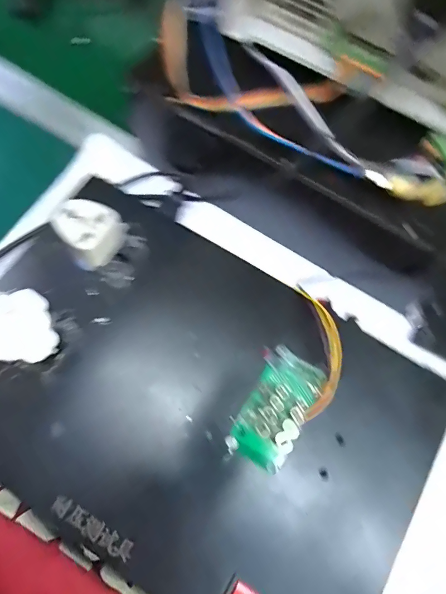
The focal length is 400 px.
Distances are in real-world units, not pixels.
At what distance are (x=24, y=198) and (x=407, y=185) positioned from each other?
1.215 ft

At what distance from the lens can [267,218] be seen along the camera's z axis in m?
0.382

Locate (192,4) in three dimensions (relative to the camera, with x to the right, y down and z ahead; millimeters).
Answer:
(-24, -233, 316)

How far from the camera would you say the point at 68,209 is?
29.0 centimetres

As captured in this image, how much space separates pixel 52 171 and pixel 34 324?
228 mm

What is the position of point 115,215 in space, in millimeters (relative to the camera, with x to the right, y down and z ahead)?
(-80, -60, 294)

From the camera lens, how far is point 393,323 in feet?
1.210

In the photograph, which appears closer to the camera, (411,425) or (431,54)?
(431,54)

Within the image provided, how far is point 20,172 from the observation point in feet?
1.323

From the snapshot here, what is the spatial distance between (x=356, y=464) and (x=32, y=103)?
481 mm

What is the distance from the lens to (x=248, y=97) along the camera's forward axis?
0.297 meters

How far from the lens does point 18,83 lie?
435 mm

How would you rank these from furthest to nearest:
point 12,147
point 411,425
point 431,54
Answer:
point 12,147, point 411,425, point 431,54

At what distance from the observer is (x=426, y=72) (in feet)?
0.882

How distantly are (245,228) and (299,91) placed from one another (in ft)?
0.555

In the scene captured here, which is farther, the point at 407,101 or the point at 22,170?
the point at 22,170

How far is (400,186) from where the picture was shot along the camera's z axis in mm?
268

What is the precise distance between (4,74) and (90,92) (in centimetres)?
10.6

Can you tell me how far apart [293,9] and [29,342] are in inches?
11.54

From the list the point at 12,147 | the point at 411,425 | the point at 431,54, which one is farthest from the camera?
the point at 12,147

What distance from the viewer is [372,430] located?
295 mm

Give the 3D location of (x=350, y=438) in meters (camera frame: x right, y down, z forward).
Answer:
(0.095, 0.106, 0.297)

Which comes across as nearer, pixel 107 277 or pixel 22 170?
pixel 107 277
